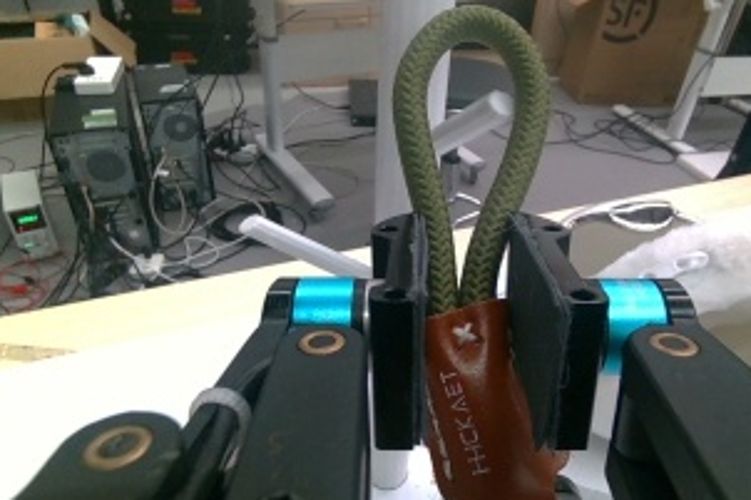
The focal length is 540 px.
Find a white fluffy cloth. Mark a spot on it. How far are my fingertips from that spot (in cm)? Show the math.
Where the fingertips would meet: pixel (467, 286), depth ≈ 11.2 cm
White fluffy cloth: pixel (744, 262), depth ≈ 20.9 cm
Forward = object depth − fingertip depth = 20.9 − 11.2 = 9.7 cm
Right of the fingertips ≈ 11.8 cm
Down from the fingertips ≈ -0.3 cm
Straight-line distance = √(forward² + right² + down²) = √(9.7² + 11.8² + (-0.3)²) = 15.3 cm
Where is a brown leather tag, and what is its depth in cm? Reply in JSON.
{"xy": [496, 473], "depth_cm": 9.6}
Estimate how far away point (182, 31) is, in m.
2.37
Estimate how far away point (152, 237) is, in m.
1.39
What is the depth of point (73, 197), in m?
1.26
